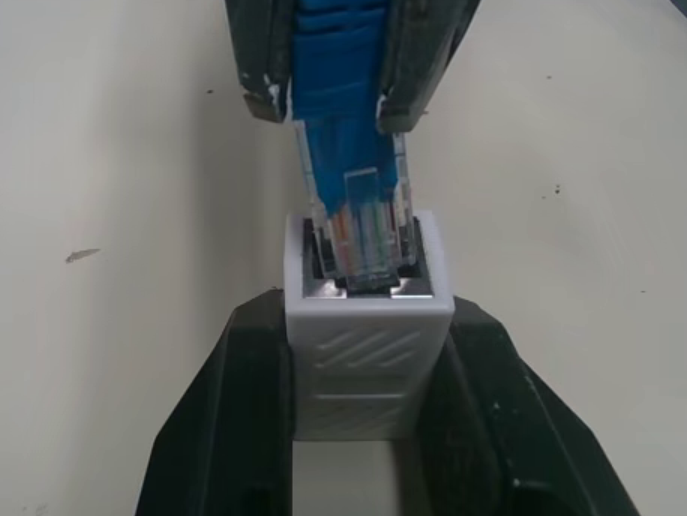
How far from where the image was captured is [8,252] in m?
0.118

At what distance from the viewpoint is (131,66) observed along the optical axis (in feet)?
0.545

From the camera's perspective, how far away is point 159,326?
10.7cm

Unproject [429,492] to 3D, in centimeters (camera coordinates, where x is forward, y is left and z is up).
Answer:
(8.1, -1.2, -3.2)

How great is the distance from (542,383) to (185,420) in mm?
41

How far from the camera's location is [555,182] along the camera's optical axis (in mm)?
140

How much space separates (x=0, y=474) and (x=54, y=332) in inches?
1.04

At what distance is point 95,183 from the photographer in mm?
133

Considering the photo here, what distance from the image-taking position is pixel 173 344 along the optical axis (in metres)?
0.104

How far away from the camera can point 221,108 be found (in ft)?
0.502

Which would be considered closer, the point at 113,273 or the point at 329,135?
the point at 329,135

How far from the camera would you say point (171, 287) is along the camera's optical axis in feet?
0.371

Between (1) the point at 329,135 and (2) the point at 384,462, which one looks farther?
(2) the point at 384,462

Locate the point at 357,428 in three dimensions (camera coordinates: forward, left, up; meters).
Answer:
(0.089, -0.002, -0.026)

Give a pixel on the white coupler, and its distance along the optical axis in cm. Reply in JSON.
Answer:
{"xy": [363, 341], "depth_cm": 7.5}

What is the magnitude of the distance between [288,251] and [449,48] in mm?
33

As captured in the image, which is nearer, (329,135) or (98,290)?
(329,135)
